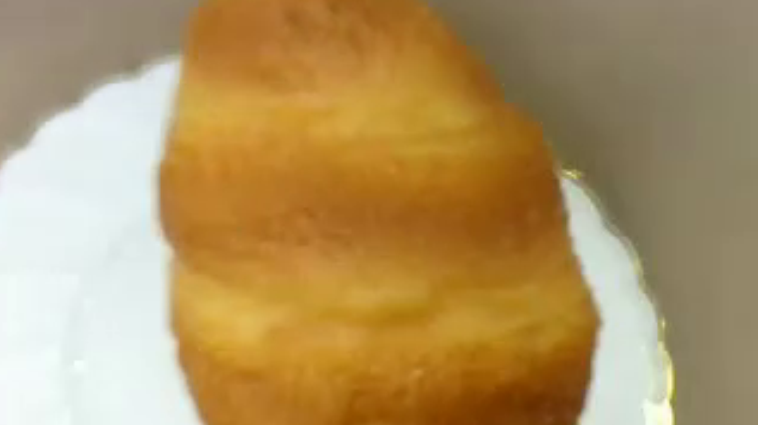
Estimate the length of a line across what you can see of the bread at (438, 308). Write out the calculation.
True size ≈ 4.7 cm
Edge pixels: (187, 379), (577, 270)
Size in pixels = sqrt((577 - 187)^2 + (379 - 270)^2) = 405 px
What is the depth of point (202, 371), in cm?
9.4
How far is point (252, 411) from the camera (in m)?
0.091
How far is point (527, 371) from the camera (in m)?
0.092
